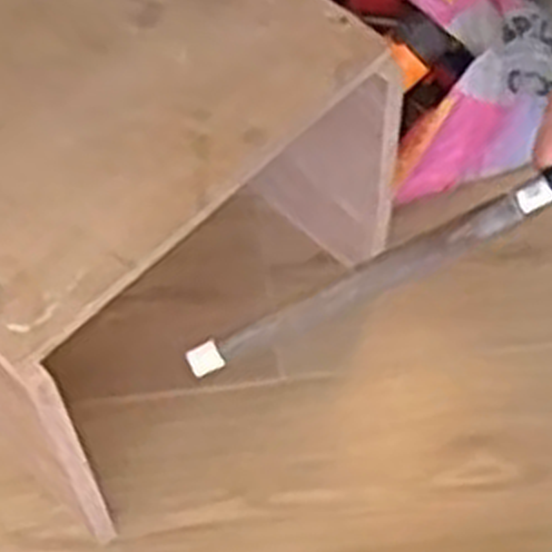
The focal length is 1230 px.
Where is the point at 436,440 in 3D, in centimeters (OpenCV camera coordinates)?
(13.5, 13.8, 104.4)

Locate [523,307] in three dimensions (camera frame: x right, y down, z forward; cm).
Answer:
(22.1, 2.8, 110.6)

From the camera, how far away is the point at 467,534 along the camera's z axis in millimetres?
1007

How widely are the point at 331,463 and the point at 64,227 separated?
35.1 cm

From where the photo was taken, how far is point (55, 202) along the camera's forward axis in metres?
0.80

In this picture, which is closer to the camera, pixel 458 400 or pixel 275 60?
pixel 275 60

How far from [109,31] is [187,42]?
58 millimetres

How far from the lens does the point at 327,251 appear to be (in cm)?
113.8

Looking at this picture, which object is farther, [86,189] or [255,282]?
[255,282]

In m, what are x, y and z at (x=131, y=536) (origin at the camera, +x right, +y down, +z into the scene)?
(-0.119, 0.214, 1.014)

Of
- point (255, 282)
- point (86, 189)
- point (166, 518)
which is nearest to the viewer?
point (86, 189)

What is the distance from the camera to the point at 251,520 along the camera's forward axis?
1016 mm

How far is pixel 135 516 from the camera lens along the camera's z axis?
40.16 inches

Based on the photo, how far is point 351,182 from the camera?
0.96 meters

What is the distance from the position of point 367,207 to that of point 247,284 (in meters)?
0.20

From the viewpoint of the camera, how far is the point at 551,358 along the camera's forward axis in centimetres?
108.7

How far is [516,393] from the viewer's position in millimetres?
1069

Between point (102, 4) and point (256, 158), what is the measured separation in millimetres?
174

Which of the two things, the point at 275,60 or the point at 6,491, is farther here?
the point at 6,491

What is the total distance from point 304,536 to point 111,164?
367 mm

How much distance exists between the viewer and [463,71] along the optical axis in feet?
3.54

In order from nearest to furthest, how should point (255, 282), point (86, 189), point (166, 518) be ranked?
point (86, 189) → point (166, 518) → point (255, 282)

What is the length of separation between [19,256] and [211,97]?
7.00 inches
